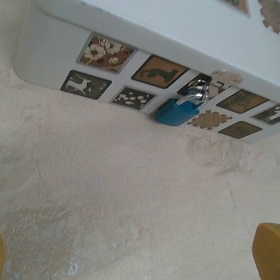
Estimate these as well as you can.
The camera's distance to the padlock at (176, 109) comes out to 199 mm.
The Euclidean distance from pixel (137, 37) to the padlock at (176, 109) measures 73 mm.
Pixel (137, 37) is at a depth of 140 mm.
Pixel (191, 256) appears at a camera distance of 200 mm.
